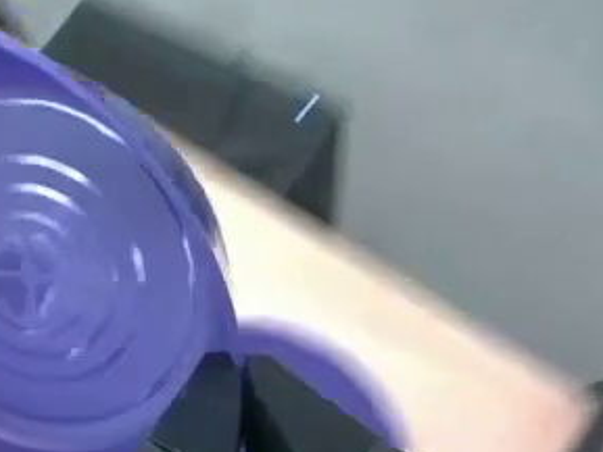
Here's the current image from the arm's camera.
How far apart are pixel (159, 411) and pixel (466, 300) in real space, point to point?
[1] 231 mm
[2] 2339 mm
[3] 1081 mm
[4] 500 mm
[3]
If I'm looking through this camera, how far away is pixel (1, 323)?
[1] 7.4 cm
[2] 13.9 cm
[2]
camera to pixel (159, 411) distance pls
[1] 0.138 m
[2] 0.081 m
[1]
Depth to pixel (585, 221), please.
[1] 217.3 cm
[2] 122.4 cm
[2]
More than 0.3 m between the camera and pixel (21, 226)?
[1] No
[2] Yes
[1]
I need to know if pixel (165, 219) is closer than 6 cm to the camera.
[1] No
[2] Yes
[1]
